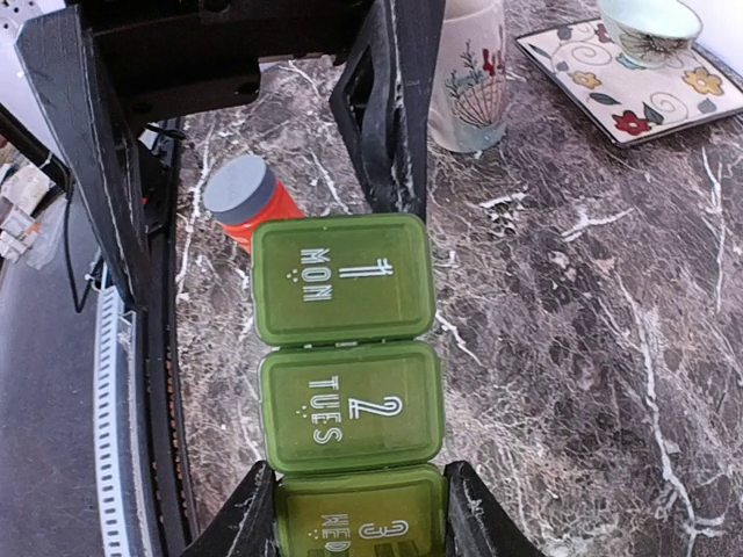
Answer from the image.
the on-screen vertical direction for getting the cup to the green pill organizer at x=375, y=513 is down
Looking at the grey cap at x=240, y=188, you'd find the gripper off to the right in this shot.
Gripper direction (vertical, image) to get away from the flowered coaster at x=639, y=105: down.
